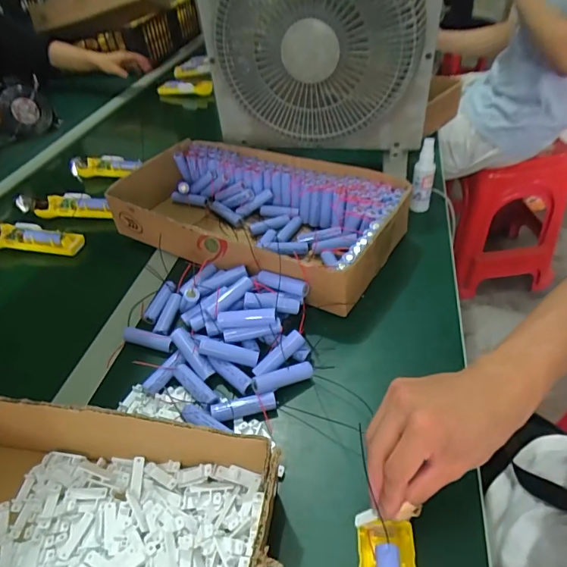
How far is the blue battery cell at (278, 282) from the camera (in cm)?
52.7
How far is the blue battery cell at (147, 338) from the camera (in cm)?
52.1
